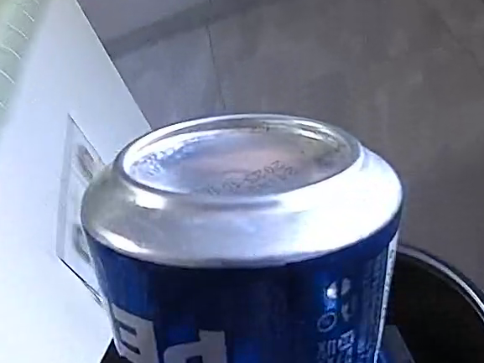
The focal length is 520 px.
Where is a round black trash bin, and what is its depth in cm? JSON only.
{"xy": [460, 339], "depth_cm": 35.0}
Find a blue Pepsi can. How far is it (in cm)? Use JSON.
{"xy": [241, 237], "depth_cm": 7.7}
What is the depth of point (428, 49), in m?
1.504
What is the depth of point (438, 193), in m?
1.190
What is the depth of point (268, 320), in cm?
8.1
